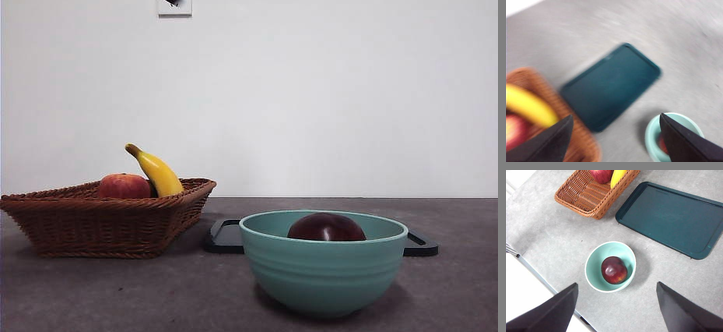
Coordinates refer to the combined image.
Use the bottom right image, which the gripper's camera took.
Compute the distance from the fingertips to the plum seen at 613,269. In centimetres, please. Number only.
21.1

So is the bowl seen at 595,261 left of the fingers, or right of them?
left

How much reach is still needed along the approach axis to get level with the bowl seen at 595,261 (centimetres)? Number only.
25.2

